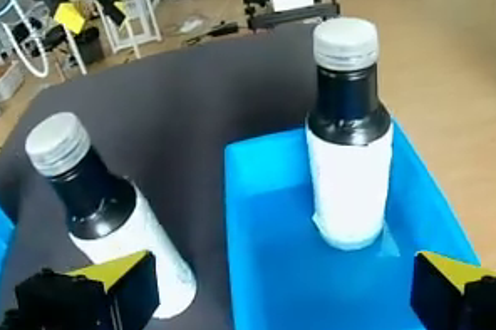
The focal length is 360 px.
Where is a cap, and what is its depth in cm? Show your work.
Pixel: (344, 42)
Opposite edges: (314, 44), (377, 44)
Apparent span = 377 − 314 = 63 px
True span ≈ 3.8 cm
Distance = focal length × true span / apparent span = 360 × 3.8 / 63 = 21.7 cm
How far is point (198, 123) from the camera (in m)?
0.50
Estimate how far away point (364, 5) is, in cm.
278.5
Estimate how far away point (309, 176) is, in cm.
37.5
